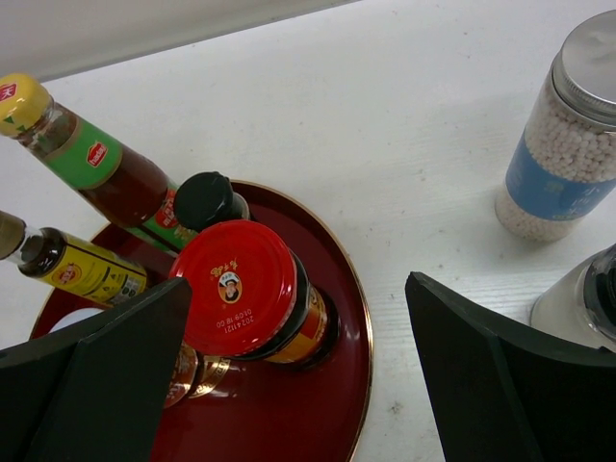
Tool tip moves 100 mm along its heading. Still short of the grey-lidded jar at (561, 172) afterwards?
no

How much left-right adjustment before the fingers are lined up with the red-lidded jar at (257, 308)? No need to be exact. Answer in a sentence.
The off-center distance of the red-lidded jar at (257, 308) from the gripper centerline is 18 mm left.

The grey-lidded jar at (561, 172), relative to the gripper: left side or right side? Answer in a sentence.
The lateral correction needed for the grey-lidded jar at (561, 172) is to the right.

